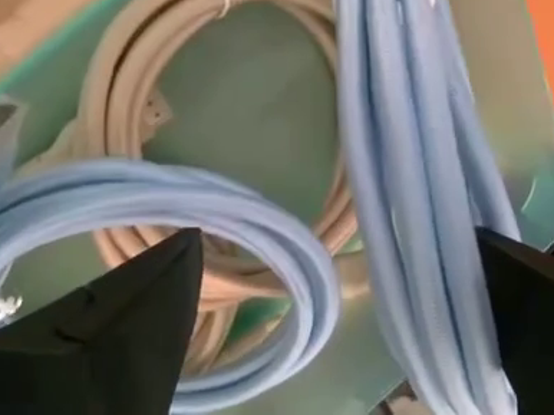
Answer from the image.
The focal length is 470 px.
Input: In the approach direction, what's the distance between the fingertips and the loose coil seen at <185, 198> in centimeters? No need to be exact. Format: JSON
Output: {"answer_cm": 2}
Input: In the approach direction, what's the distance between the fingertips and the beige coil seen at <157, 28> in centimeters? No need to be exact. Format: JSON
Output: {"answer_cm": 4}
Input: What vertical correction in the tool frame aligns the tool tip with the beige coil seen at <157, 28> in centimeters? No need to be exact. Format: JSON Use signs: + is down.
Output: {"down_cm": -5}
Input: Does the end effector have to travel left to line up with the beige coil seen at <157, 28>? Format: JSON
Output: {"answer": true}
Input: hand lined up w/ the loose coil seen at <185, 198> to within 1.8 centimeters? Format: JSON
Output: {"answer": false}
